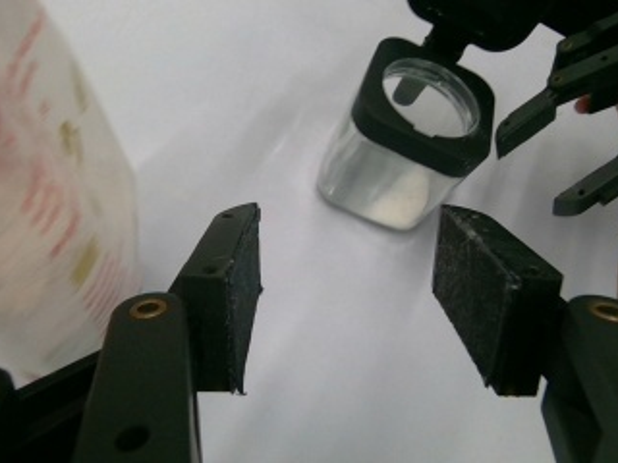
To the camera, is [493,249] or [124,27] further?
[124,27]

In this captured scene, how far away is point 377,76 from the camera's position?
8.51 inches

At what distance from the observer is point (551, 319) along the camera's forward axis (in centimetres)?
7.2

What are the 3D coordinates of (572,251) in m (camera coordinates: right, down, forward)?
(0.198, 0.015, 0.314)

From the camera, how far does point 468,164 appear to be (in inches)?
8.10

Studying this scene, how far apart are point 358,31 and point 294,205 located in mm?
191

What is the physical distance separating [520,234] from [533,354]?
0.856 ft

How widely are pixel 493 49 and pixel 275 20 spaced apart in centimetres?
18.0

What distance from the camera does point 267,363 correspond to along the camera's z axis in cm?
21.6

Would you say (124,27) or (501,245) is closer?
(501,245)

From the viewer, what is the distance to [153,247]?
0.227m

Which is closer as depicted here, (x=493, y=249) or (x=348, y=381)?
(x=493, y=249)

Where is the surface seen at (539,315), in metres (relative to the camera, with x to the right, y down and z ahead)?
(0.040, 0.015, 0.072)

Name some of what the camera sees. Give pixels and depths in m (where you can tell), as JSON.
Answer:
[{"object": "jar", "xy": [404, 145], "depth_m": 0.206}, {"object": "pouch", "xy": [4, 182]}]

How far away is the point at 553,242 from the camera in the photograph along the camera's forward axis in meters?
0.313

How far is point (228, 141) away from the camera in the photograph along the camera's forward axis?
27.3cm

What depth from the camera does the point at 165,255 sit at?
226 millimetres

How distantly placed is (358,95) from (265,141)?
0.289 ft
